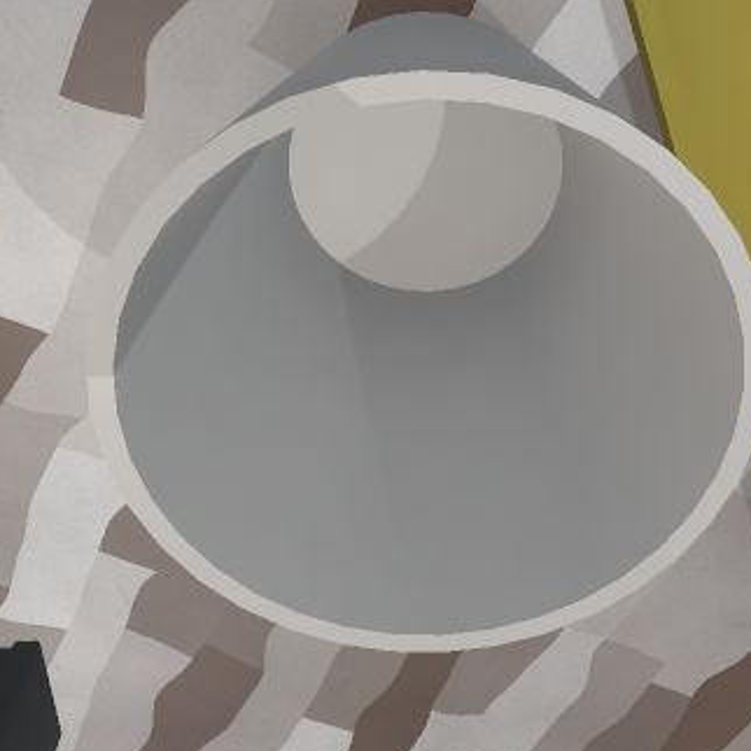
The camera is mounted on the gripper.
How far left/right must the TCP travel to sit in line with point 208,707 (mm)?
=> left 53
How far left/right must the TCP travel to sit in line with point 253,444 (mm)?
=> left 25
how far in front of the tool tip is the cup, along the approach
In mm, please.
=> 95
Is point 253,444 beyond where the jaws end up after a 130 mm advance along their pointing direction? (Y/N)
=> N
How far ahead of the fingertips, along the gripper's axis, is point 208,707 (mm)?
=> 112
